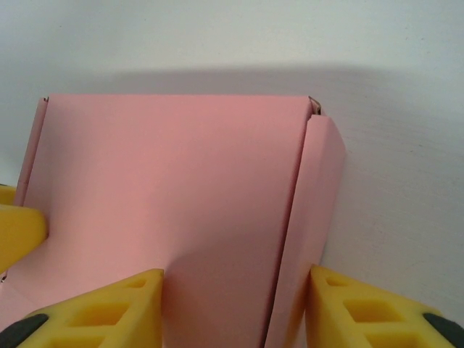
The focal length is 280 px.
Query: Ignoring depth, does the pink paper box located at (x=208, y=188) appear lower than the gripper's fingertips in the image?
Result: no
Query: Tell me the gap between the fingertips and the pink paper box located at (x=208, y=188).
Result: about 1.3 inches
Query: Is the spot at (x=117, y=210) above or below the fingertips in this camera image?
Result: above
